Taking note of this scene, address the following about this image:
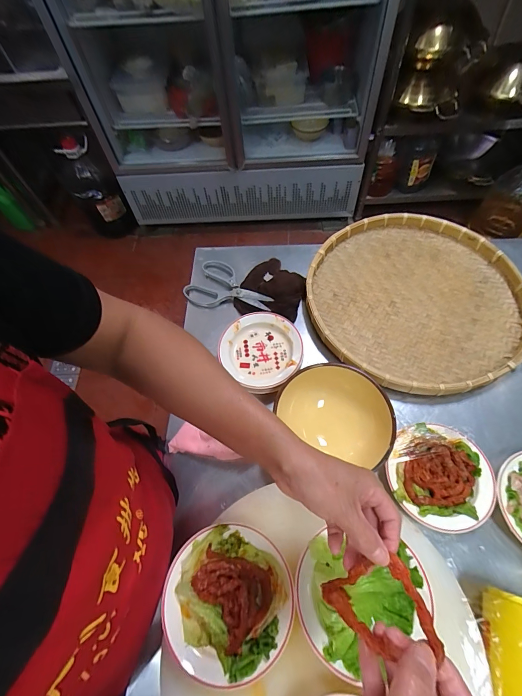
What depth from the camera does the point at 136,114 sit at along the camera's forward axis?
3.405ft

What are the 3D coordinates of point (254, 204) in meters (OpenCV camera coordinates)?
(-0.033, -0.693, 1.561)

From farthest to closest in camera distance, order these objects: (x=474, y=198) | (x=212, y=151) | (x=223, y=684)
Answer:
(x=474, y=198), (x=212, y=151), (x=223, y=684)

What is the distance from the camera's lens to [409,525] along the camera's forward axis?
433 mm

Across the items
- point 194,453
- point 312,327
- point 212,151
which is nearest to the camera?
point 194,453

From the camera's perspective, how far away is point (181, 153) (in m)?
1.22

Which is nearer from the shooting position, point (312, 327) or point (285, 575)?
point (285, 575)

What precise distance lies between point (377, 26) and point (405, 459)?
4.464ft

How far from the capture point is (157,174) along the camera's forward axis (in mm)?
1246

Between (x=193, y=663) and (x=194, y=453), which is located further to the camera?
(x=194, y=453)

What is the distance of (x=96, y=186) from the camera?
1.24 meters

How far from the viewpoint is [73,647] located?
22.5 cm

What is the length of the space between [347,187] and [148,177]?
885 millimetres

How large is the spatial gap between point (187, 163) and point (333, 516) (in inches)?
53.20

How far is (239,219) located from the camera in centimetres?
160.2

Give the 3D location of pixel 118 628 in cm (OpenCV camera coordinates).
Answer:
(-13.3, 26.1, 30.0)

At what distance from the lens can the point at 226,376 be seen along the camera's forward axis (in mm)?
345

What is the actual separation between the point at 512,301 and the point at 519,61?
1.03m

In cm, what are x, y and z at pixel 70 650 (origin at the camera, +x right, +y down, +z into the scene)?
(-13.2, 20.9, 22.3)

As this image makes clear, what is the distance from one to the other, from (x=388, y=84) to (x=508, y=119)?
47.5 centimetres

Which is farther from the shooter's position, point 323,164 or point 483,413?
point 323,164

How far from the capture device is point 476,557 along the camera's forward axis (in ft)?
1.54

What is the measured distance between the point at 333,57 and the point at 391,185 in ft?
1.89
